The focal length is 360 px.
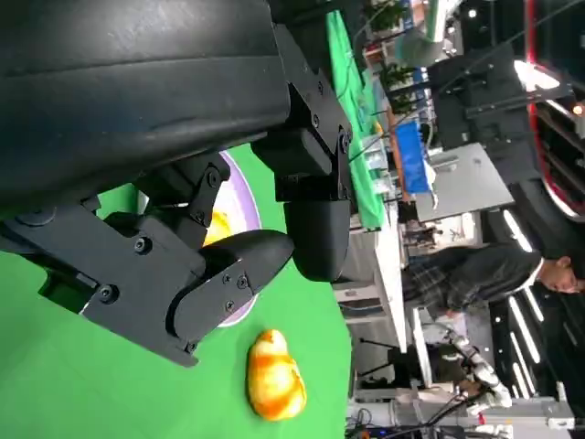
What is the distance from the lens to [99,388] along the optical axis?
22.7 centimetres

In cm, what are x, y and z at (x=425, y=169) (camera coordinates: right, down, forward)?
(40.9, -16.4, 114.9)

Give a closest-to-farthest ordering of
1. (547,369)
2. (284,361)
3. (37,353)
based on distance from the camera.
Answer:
(37,353), (284,361), (547,369)

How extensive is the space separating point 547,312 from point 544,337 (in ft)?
1.03

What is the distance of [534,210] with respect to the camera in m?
5.14

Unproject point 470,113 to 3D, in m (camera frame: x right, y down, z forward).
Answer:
(1.095, -0.681, 2.268)

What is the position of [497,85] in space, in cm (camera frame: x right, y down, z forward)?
(125.5, -85.2, 223.5)

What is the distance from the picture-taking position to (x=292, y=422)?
46.5cm

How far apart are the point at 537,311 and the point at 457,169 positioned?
378.0cm

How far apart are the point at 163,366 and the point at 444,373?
106.45 inches

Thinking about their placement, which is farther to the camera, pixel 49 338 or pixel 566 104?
pixel 566 104

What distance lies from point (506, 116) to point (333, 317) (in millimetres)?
2097

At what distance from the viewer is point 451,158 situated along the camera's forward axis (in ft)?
5.63

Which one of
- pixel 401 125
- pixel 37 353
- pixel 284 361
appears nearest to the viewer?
pixel 37 353

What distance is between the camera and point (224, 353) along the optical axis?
358 millimetres

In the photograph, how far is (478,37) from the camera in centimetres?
476.0

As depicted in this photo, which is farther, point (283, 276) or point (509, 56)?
point (509, 56)

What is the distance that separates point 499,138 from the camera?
2.20 metres

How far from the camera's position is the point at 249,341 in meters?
0.41

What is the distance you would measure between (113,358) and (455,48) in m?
5.70

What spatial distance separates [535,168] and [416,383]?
1.62 m

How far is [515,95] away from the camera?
7.205 feet
